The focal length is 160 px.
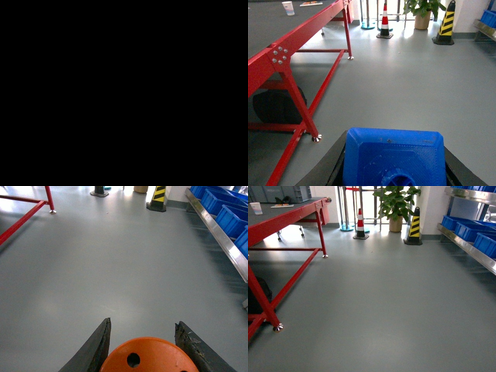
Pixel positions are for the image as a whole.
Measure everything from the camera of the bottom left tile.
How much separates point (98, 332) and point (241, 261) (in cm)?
151.8

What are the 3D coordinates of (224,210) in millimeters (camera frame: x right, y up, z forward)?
(1020, 745, 1592)

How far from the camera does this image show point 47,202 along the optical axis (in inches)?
80.46

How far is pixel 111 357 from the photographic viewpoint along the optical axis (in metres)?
0.071

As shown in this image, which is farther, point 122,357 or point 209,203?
point 209,203

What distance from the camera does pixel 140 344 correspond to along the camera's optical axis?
2.69 inches

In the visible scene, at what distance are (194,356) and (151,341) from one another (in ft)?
0.062

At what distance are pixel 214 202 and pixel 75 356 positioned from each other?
2.172 meters

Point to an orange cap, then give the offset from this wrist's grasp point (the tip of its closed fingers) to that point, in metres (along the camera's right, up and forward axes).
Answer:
[149,356], offset (0.001, -0.009, -0.034)

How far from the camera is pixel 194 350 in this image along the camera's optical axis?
0.219 feet

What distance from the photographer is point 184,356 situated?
6.7 cm

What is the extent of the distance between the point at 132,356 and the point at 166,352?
0.050 feet

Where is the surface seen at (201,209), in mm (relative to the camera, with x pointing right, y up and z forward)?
(953, 931, 1940)

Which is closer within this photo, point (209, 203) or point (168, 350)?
point (168, 350)

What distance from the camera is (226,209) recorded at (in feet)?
5.159

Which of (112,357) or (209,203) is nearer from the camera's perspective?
(112,357)

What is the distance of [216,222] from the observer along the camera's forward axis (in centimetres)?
167.4

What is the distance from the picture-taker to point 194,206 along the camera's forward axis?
2136mm
